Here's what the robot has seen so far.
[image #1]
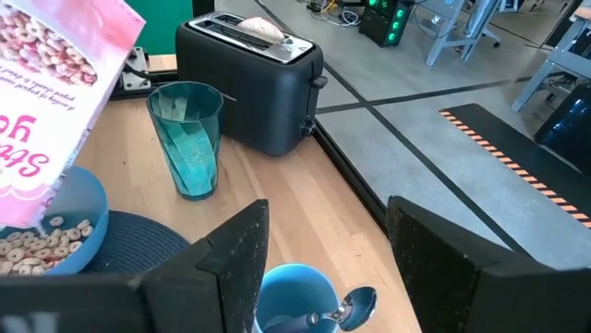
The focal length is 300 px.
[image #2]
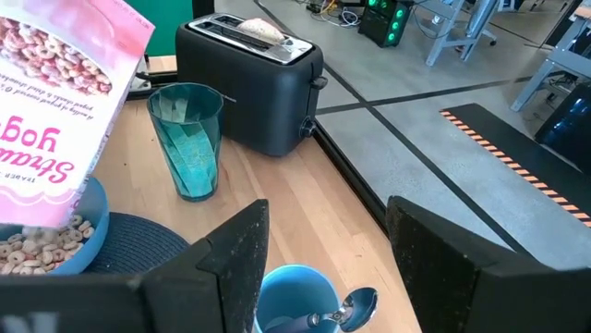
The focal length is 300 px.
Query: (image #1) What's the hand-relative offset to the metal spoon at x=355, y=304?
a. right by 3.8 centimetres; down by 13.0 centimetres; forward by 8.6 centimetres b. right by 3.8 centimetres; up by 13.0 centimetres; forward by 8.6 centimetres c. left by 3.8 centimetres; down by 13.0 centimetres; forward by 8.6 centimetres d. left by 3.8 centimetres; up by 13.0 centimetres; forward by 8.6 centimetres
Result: a
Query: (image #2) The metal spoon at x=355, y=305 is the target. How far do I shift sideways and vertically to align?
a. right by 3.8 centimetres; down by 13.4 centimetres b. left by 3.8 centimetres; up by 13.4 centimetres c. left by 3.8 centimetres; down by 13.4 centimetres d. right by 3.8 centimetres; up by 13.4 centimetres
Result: a
